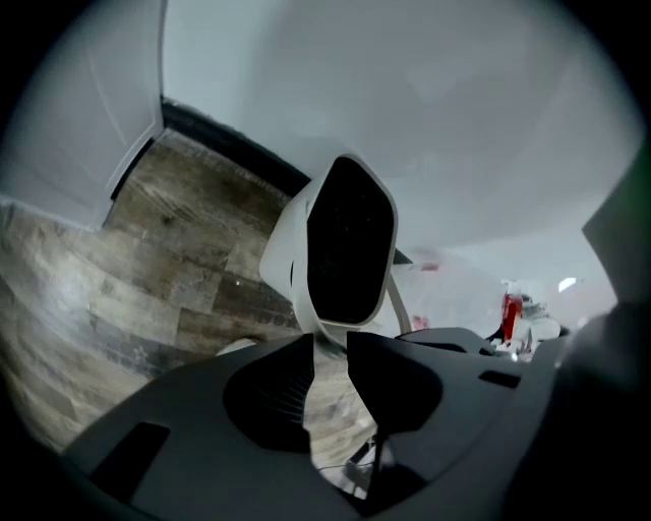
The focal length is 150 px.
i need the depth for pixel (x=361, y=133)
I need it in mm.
Roughly 197 mm

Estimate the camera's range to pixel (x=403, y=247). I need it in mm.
Roughly 525 mm

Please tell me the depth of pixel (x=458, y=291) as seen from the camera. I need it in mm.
Roughly 366 mm

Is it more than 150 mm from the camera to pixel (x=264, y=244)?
Yes

